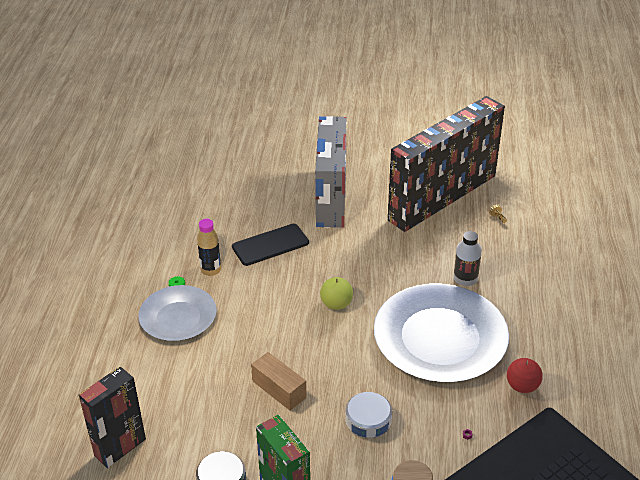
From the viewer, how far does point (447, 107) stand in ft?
8.55

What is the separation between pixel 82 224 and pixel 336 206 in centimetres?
57.8

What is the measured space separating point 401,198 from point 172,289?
1.746 feet

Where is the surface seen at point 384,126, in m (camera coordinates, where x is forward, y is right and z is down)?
(2.544, 0.164, -0.288)

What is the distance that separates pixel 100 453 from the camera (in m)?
1.75

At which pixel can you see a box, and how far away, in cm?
(331, 172), 214.7 cm

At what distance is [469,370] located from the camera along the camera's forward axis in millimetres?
1913

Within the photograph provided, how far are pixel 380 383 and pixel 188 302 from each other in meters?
0.44

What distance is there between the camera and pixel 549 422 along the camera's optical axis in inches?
71.71

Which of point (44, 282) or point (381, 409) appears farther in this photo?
point (44, 282)

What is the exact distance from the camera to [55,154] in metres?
2.46

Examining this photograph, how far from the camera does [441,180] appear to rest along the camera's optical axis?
2.23 m

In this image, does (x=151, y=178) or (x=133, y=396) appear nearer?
(x=133, y=396)

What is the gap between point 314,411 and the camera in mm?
1859

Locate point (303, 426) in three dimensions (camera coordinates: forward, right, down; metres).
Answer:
(1.833, -0.030, 0.341)

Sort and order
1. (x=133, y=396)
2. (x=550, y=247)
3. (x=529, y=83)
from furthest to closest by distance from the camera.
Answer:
(x=529, y=83)
(x=550, y=247)
(x=133, y=396)

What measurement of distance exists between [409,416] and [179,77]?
4.220 feet

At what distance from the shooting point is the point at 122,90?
105.40 inches
